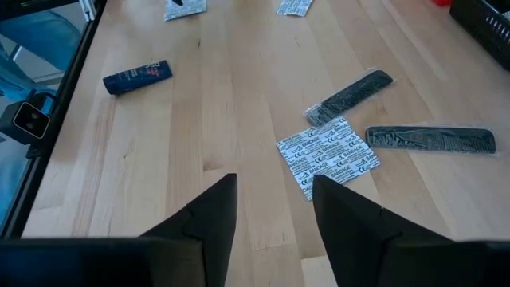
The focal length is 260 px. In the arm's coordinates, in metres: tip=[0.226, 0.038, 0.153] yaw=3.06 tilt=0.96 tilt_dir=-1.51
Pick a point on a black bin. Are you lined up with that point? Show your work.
Black bin: at (476, 14)
Where the gripper would land if it went straight down: (298, 256)
Error right in the picture ≈ 0.255 m
Error up in the picture ≈ 0.276 m
Picture right, in the arm's axes = (cos(yaw), sin(yaw)) = (cos(3.06), sin(3.06)) = (-0.997, 0.082)
Picture up, in the arm's axes = (-sin(yaw), cos(yaw)) = (-0.082, -0.997)
Move = error right * picture right + error up * picture up = 0.255 * (-0.997, 0.082) + 0.276 * (-0.082, -0.997) = (-0.277, -0.254) m
Goal = tip + move = (0.226, 0.038) + (-0.277, -0.254) = (-0.051, -0.216) m
Length of the move = sqrt((-0.277)^2 + (-0.254)^2) = 0.376 m
Lined up (within 0.02 m)? 0.376 >= 0.02, so no
